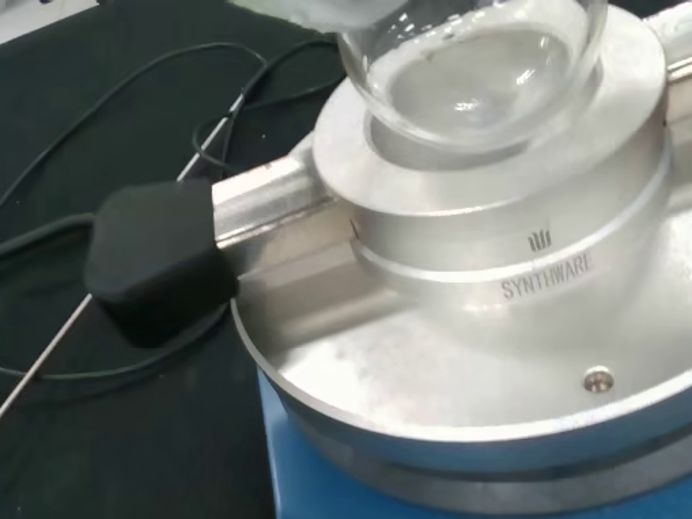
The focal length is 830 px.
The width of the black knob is 3.0 cm.
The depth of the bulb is 17.8 cm.
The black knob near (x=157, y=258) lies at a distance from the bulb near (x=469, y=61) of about 8.0 cm.
